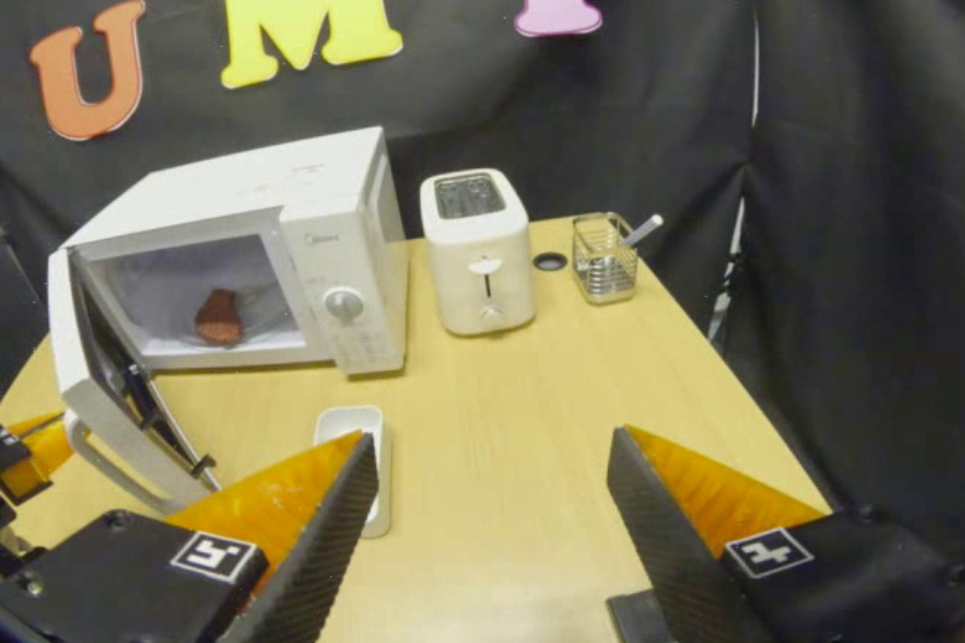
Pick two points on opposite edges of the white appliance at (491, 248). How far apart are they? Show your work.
Real size ≈ 11.5 cm
Edge pixels: (431, 259), (529, 242)
Size in the image = sqrt((529 - 431)^2 + (259 - 242)^2) = 99 px
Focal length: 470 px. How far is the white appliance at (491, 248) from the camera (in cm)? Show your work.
Distance from the camera = focal length * real size / size in the image = 470 * 11.5 / 99 = 54.6 cm
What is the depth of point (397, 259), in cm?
62.4
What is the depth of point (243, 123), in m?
0.81
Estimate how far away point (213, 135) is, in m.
0.80
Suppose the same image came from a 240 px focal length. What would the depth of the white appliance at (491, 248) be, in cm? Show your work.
Distance from the camera = focal length * real size / size in the image = 240 * 11.5 / 99 = 27.9 cm
